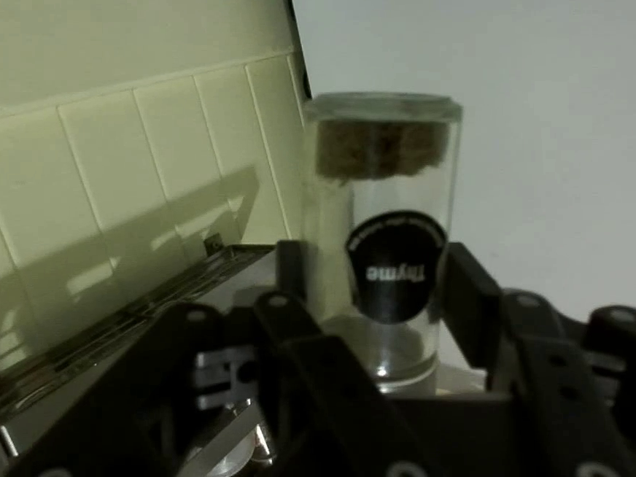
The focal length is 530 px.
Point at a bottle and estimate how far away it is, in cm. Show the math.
Position in the image: (393, 243)
Endpoints: (304, 240), (446, 242)
Size in the image = √((446 - 304)² + (242 - 240)²) = 142 px
Physical size ≈ 3.8 cm
Depth = focal length × physical size / size in the image = 530 × 3.8 / 142 = 14.2 cm
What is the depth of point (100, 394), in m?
0.094
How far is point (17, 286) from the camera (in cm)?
44.0
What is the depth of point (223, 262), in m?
0.584
